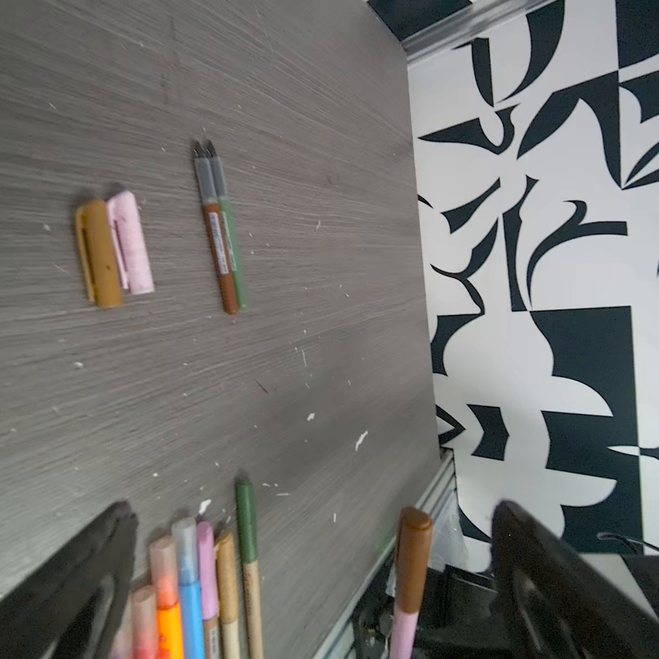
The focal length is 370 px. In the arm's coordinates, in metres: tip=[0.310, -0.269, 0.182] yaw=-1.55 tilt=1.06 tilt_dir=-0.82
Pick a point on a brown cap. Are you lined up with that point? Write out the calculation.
Brown cap: at (414, 523)
Where the gripper would land, going straight down: (47, 453)
Offset right in the image ≈ 0.081 m
Offset up in the image ≈ -0.022 m
Image right, in the arm's axes = (cos(yaw), sin(yaw)) = (cos(-1.55), sin(-1.55)) = (0.021, -1.000)
Image up, in the arm's axes = (-sin(yaw), cos(yaw)) = (1.000, 0.021)
Move = offset right · image right + offset up · image up = 0.081 · (0.021, -1.000) + (-0.022) · (1.000, 0.021) = (-0.020, -0.081) m
Goal = tip + move = (0.310, -0.269) + (-0.020, -0.081) = (0.290, -0.350) m
Length of the move = √((-0.020)² + (-0.081)²) = 0.083 m
Lined up (within 0.02 m)? 0.083 ≥ 0.02, so no
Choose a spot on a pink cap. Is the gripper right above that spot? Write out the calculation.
Pink cap: at (206, 543)
Where the gripper would land, going straight down: (47, 453)
Offset right in the image ≈ 0.097 m
Offset up in the image ≈ -0.068 m
Image right, in the arm's axes = (cos(yaw), sin(yaw)) = (cos(-1.55), sin(-1.55)) = (0.021, -1.000)
Image up, in the arm's axes = (-sin(yaw), cos(yaw)) = (1.000, 0.021)
Move = offset right · image right + offset up · image up = 0.097 · (0.021, -1.000) + (-0.068) · (1.000, 0.021) = (-0.066, -0.098) m
Goal = tip + move = (0.310, -0.269) + (-0.066, -0.098) = (0.244, -0.367) m
Length of the move = √((-0.066)² + (-0.098)²) = 0.118 m
Lined up (within 0.02 m)? 0.118 ≥ 0.02, so no
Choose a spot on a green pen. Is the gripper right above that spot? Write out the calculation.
Green pen: at (213, 158)
Where the gripper would land, going straight down: (47, 453)
Offset right in the image ≈ 0.086 m
Offset up in the image ≈ 0.190 m
Image right, in the arm's axes = (cos(yaw), sin(yaw)) = (cos(-1.55), sin(-1.55)) = (0.021, -1.000)
Image up, in the arm's axes = (-sin(yaw), cos(yaw)) = (1.000, 0.021)
Move = offset right · image right + offset up · image up = 0.086 · (0.021, -1.000) + 0.190 · (1.000, 0.021) = (0.192, -0.082) m
Goal = tip + move = (0.310, -0.269) + (0.192, -0.082) = (0.502, -0.351) m
Length of the move = √(0.192² + (-0.082)²) = 0.209 m
Lined up (within 0.02 m)? 0.209 ≥ 0.02, so no
